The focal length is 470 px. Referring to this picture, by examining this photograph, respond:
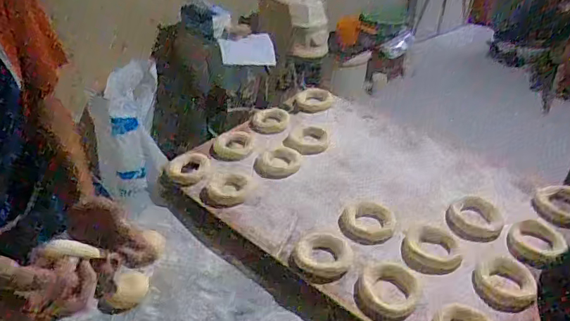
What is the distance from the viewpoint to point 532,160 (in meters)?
0.825

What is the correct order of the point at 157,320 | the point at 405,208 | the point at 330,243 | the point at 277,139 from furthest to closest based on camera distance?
the point at 277,139 > the point at 405,208 > the point at 330,243 > the point at 157,320

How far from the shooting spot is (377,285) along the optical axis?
60.9 cm

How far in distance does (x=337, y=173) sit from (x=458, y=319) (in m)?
0.315

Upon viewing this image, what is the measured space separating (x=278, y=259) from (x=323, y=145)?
0.277 metres

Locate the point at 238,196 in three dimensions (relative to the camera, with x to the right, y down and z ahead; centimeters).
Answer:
(-7.4, 5.6, 74.5)

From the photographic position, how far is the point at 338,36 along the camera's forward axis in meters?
0.872

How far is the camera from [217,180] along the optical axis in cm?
76.2

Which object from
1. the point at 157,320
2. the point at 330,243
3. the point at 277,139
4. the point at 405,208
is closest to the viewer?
the point at 157,320

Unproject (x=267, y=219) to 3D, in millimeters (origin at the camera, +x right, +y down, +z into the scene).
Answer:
(-26, 89, 708)

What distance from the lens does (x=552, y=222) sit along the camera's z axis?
0.701 m

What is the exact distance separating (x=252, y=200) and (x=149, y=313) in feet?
0.752

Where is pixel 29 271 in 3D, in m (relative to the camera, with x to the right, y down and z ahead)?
(-0.322, 0.140, 0.593)

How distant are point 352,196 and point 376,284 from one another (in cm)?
18.2

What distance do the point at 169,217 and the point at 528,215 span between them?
54.7 cm

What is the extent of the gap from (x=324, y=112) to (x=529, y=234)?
17.17 inches

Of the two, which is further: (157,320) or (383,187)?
(383,187)

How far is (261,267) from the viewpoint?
2.100 ft

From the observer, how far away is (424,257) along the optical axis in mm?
656

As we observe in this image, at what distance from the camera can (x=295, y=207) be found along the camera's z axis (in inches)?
28.93

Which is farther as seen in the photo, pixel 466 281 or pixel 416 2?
pixel 416 2

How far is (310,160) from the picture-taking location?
0.829m
